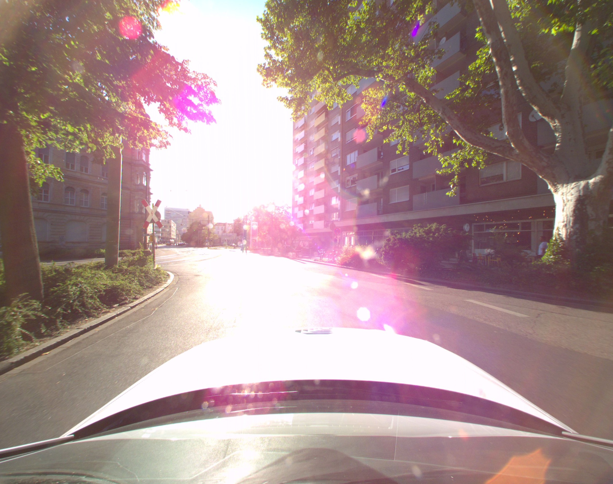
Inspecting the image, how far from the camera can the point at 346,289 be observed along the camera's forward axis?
7669 mm

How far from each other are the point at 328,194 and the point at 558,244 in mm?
34987

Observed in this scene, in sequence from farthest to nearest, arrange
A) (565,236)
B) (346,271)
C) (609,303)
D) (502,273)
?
(346,271), (502,273), (565,236), (609,303)

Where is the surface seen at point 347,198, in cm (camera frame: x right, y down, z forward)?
(442, -509, 2785)

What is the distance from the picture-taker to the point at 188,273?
11.4 meters

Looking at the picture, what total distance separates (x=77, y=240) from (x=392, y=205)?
1475 inches

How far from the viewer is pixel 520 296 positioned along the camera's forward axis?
21.8ft

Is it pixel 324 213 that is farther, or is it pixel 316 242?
pixel 324 213

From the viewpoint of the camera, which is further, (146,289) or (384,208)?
(384,208)

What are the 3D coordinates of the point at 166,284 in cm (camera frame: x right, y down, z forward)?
(-532, 159, 847)

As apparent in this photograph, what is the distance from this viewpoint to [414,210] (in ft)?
63.1

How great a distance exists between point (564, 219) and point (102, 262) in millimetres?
16643

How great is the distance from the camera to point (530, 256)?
31.5ft

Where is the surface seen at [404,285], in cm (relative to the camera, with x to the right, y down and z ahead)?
(343, 162, 837)

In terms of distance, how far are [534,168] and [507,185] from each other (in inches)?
337

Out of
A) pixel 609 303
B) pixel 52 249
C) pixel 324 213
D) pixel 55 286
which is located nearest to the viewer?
pixel 55 286

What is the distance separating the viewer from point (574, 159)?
7.10 metres

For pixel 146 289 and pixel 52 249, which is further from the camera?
pixel 52 249

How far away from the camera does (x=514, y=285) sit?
7.61 metres

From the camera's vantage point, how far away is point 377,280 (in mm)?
9588

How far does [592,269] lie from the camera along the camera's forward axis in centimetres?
639

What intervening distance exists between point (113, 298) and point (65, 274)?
1087 millimetres

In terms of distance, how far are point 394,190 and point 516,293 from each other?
1628 centimetres
